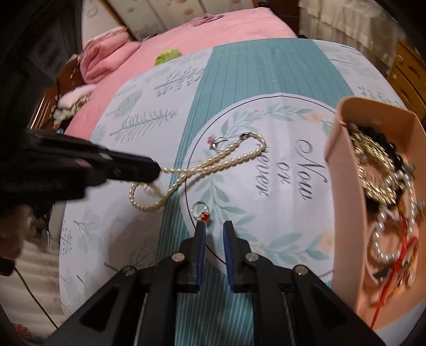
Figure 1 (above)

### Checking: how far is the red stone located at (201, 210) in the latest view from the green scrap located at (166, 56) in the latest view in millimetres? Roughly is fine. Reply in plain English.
About 704 millimetres apart.

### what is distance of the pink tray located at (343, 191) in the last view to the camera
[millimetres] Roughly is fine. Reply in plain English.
About 89 millimetres.

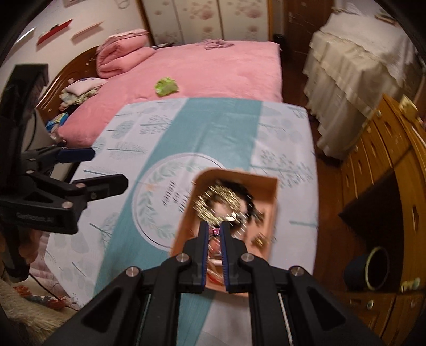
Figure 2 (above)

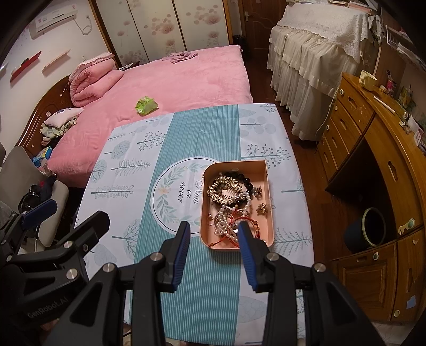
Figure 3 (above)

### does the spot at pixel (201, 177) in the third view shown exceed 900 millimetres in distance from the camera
nope

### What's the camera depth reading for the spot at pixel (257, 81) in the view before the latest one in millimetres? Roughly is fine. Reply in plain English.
Maybe 708 millimetres.

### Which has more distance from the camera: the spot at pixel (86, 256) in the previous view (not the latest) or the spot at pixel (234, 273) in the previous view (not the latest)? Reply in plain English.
The spot at pixel (86, 256) in the previous view (not the latest), I'd say.

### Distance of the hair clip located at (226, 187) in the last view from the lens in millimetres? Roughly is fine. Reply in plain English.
I'd say 358 millimetres.

